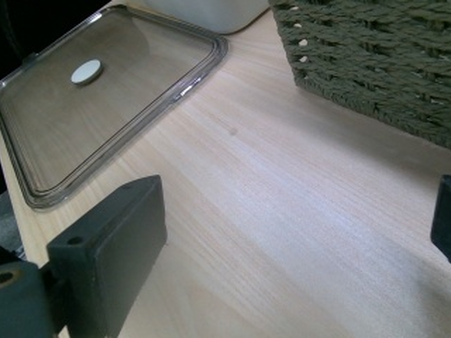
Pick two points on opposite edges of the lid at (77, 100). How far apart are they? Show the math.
Physical span ≈ 20.5 cm
Edge pixels: (11, 158), (172, 19)
Span in the image = sqrt((172 - 11)^2 + (158 - 19)^2) = 213 px
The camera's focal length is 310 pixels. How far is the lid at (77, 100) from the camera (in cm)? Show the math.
Depth = focal length * physical span / span in the image = 310 * 20.5 / 213 = 29.8 cm
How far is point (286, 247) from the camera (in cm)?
14.3
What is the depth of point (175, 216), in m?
0.177
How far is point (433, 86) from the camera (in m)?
0.125
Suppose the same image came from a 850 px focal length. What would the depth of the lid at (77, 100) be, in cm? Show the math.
Depth = focal length * physical span / span in the image = 850 * 20.5 / 213 = 81.8 cm
